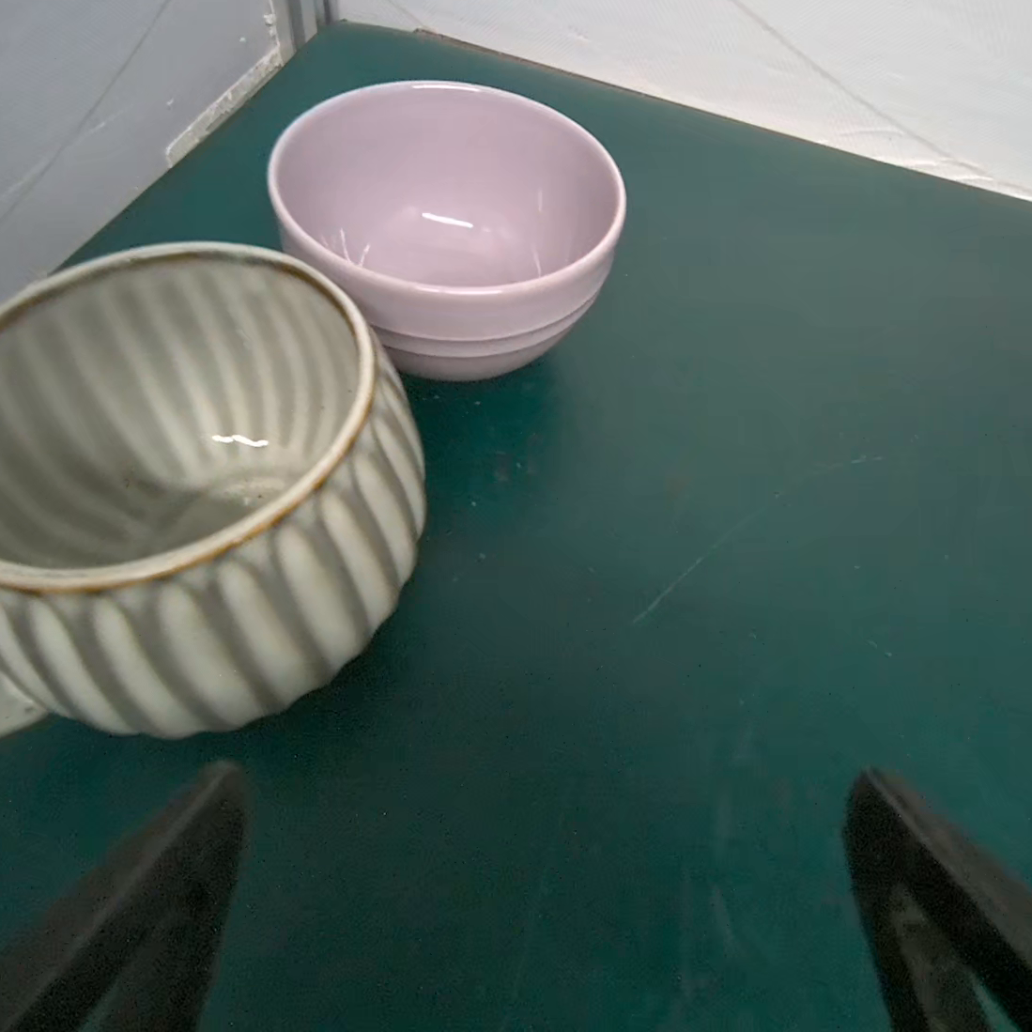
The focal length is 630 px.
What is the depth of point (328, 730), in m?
0.160
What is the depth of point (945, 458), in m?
0.240
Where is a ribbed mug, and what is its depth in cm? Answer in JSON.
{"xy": [164, 500], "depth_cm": 17.4}
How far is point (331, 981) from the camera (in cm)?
13.2
